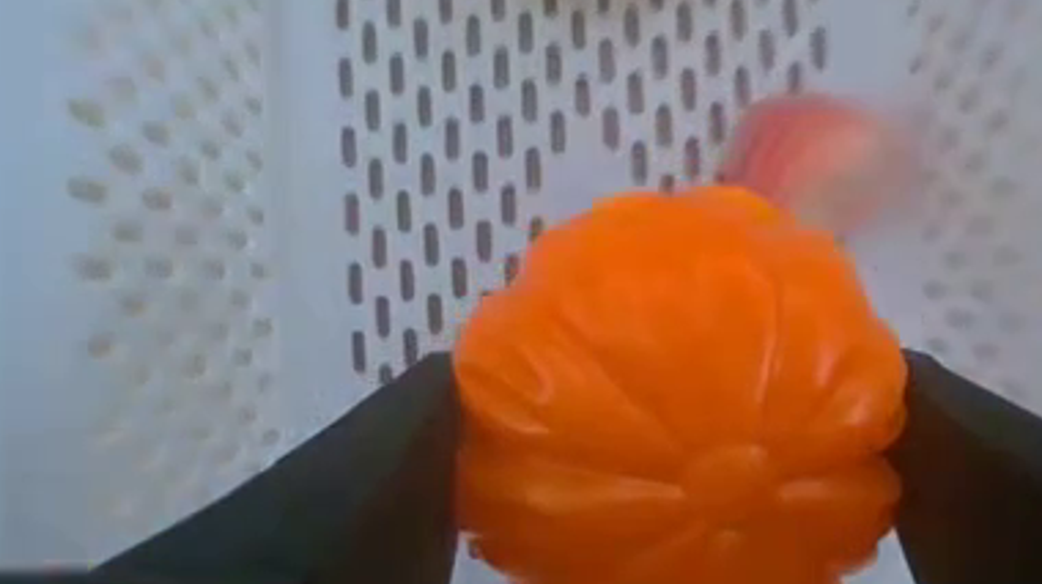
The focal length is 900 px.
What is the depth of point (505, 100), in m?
0.19
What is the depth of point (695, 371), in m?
0.09
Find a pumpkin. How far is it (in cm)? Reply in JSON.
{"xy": [684, 363], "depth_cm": 9.1}
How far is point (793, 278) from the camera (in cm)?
9.6
